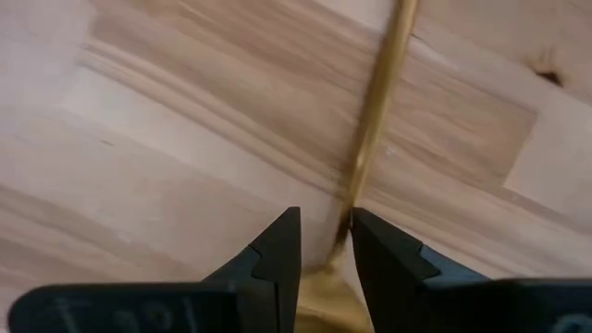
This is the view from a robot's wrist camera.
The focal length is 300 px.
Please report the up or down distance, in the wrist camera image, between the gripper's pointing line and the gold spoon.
Around 40 mm down, I think.
